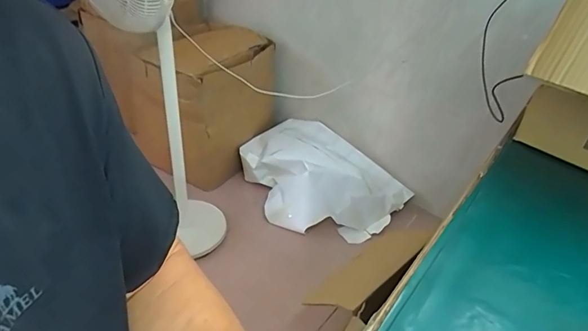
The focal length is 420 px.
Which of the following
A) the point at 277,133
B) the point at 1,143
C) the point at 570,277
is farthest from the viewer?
the point at 277,133

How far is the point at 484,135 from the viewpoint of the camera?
4.345ft

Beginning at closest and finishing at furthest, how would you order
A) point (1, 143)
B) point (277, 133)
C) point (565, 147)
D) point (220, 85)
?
point (1, 143) → point (565, 147) → point (220, 85) → point (277, 133)

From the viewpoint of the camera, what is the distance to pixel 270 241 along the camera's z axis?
160.7 centimetres

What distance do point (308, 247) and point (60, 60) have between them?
1.384m

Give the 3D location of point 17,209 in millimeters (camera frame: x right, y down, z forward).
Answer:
(-141, 22, 212)

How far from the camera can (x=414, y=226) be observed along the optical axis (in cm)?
160.2

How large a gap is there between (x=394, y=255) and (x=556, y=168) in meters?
0.895

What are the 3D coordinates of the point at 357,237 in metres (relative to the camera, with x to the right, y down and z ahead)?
(0.244, 0.274, 1.589)

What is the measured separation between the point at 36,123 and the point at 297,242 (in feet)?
4.565

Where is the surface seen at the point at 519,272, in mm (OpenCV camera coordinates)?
(257, 122, 475)

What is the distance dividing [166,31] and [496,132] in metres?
0.995

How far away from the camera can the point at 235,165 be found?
5.971 feet

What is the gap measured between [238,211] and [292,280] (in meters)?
0.379

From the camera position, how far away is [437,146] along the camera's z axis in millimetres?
1593

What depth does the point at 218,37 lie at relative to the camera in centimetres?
163.1

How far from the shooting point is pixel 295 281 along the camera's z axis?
4.921 feet

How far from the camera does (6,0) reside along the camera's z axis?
22.0cm

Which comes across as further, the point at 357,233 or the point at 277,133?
the point at 277,133

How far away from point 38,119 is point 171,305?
18.6 centimetres

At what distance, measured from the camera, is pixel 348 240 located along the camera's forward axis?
5.251ft

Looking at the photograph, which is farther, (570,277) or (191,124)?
(191,124)

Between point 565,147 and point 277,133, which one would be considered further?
point 277,133
